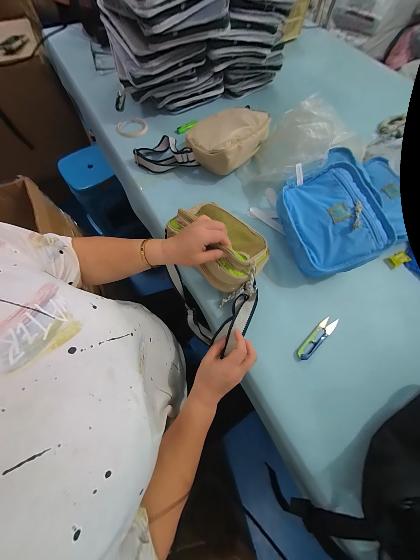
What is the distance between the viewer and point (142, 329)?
0.285 m

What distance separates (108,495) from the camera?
0.161 meters

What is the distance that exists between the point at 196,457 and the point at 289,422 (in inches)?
6.72

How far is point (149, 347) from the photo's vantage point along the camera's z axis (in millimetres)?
307

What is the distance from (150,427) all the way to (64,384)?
109 mm

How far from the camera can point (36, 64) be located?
0.781 metres

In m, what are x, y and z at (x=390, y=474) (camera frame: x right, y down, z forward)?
(0.260, 0.280, 0.257)

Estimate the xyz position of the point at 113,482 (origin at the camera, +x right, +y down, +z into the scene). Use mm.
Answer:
(-90, 188, 166)

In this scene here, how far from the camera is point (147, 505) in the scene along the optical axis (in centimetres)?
25.4

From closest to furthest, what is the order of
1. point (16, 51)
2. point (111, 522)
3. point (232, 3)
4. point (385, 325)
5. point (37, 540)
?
point (37, 540)
point (111, 522)
point (385, 325)
point (232, 3)
point (16, 51)

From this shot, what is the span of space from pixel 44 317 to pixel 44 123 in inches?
52.24

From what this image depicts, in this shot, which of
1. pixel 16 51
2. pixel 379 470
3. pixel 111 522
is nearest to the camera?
pixel 111 522

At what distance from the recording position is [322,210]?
369mm

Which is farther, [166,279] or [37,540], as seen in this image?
[166,279]

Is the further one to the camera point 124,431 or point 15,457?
point 124,431

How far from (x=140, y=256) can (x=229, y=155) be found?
34.1cm

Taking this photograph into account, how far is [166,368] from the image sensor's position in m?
0.366

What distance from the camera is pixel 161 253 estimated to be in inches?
12.82

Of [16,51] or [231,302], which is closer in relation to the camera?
[231,302]

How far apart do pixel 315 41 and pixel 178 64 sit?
2.741ft

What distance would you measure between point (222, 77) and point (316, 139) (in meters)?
0.461

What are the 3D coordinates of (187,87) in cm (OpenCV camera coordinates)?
(-7.4, -62.7, 58.1)

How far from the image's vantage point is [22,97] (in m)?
0.832
